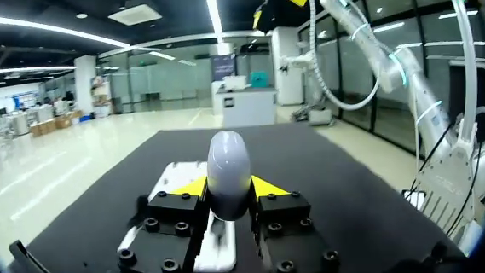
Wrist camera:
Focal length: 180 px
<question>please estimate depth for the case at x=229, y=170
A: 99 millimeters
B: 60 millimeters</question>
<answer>A</answer>
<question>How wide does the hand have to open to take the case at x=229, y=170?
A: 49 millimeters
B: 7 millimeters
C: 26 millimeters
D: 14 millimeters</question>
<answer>C</answer>
